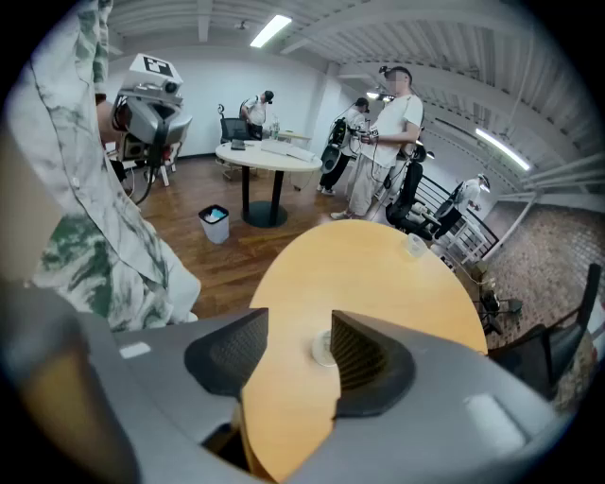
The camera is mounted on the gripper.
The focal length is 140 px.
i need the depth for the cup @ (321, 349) 22.7 centimetres or so.
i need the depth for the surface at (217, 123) 242.4 centimetres or so.
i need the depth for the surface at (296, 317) 27.4 centimetres or so.
